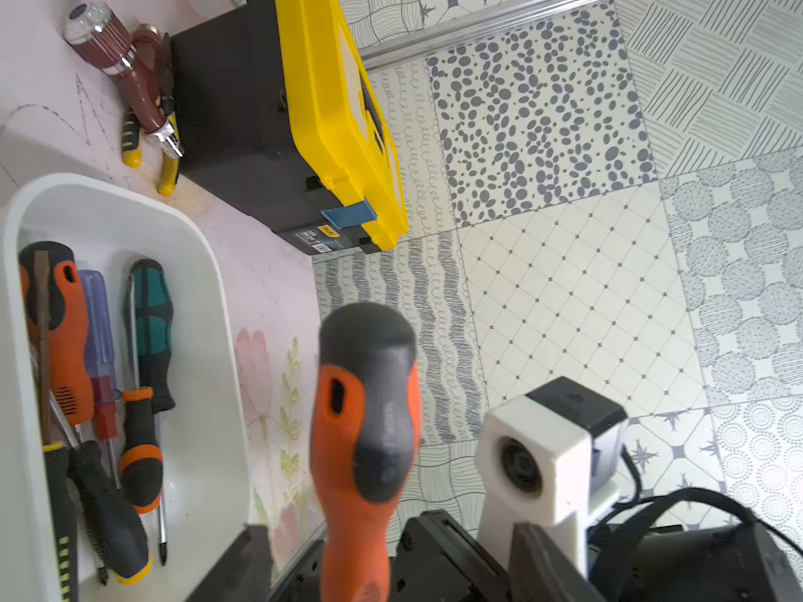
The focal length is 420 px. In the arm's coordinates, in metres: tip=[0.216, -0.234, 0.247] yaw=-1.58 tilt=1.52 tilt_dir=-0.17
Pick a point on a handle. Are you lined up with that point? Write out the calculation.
Handle: at (362, 466)
Going straight down, the gripper lands at: (364, 555)
Gap right in the image ~ -0.019 m
Gap up in the image ~ 0.008 m
Image right, in the arm's axes = (cos(yaw), sin(yaw)) = (cos(-1.58), sin(-1.58)) = (-0.009, -1.000)
Image up, in the arm's axes = (-sin(yaw), cos(yaw)) = (1.000, -0.009)
Move = gap right * image right + gap up * image up = -0.019 * (-0.009, -1.000) + 0.008 * (1.000, -0.009) = (0.008, 0.019) m
New position = tip + move = (0.216, -0.234) + (0.008, 0.019) = (0.224, -0.215) m
Distance to move = sqrt(0.008**2 + 0.019**2) = 0.021 m
Lined up (within 0.02 m)? 0.021 >= 0.02, so no
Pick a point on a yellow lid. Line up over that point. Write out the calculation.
Yellow lid: at (304, 115)
Going straight down, the gripper lands at: (364, 555)
Gap right in the image ~ -0.029 m
Gap up in the image ~ 0.348 m
Image right, in the arm's axes = (cos(yaw), sin(yaw)) = (cos(-1.58), sin(-1.58)) = (-0.009, -1.000)
Image up, in the arm's axes = (-sin(yaw), cos(yaw)) = (1.000, -0.009)
Move = gap right * image right + gap up * image up = -0.029 * (-0.009, -1.000) + 0.348 * (1.000, -0.009) = (0.348, 0.026) m
New position = tip + move = (0.216, -0.234) + (0.348, 0.026) = (0.564, -0.208) m
Distance to move = sqrt(0.348**2 + 0.026**2) = 0.349 m
Already lined up (within 0.02 m)? 0.349 >= 0.02, so no
